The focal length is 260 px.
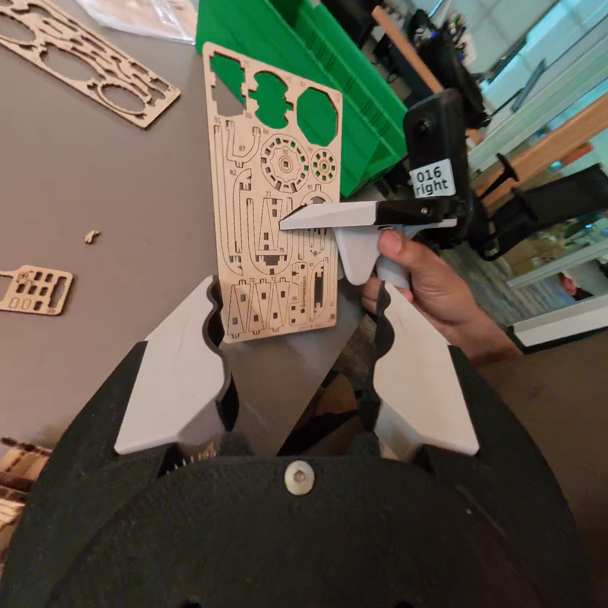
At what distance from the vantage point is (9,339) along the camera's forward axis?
132mm

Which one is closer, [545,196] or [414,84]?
[414,84]

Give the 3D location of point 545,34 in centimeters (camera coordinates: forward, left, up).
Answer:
(404.8, -382.7, 427.9)

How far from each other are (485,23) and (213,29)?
6.735 m

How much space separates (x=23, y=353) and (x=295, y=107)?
21.1 centimetres

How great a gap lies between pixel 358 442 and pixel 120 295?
0.577ft

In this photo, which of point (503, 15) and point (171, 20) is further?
point (503, 15)

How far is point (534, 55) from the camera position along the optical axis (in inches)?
165.58

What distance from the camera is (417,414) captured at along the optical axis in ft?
0.217

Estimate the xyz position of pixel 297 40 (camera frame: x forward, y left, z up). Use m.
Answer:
(0.265, 0.007, 0.274)

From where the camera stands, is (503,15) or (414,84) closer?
(414,84)

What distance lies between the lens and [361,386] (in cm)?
108.7

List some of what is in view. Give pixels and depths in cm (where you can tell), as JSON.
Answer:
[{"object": "grey table", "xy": [115, 197], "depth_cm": 19.5}, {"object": "green bin", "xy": [345, 98]}]

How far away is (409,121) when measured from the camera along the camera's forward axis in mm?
223

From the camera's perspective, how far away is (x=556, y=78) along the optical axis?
3901 millimetres

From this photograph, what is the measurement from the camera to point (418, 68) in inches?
44.35

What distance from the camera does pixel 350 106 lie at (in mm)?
273

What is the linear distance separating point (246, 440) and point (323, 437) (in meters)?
0.075
